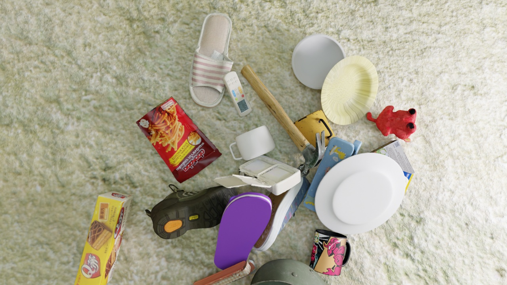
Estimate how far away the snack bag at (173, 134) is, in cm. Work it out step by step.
Opposite edges: (154, 107), (201, 170)
Physical size across the view ≈ 21.0 cm
Size in the image = √((201 − 154)² + (170 − 107)²) = 79 px
Focal length ≈ 360 px
Depth = focal length × physical size ÷ size in the image = 360 × 21.0 ÷ 79 = 95.7 cm
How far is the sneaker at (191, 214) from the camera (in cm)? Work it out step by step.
Opposite edges: (147, 215), (235, 189)
Physical size across the view ≈ 24.0 cm
Size in the image = √((235 − 147)² + (215 − 189)²) = 92 px
Depth = focal length × physical size ÷ size in the image = 360 × 24.0 ÷ 92 = 93.9 cm
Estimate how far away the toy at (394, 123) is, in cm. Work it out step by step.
Opposite edges: (367, 119), (415, 125)
Physical size across the view ≈ 13.3 cm
Size in the image = √((415 − 367)² + (125 − 119)²) = 48 px
Depth = focal length × physical size ÷ size in the image = 360 × 13.3 ÷ 48 = 99.8 cm
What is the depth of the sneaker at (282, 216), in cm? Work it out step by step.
Opposite edges: (303, 177), (256, 250)
Physical size across the view ≈ 23.2 cm
Size in the image = √((303 − 256)² + (250 − 177)²) = 87 px
Depth = focal length × physical size ÷ size in the image = 360 × 23.2 ÷ 87 = 96.0 cm
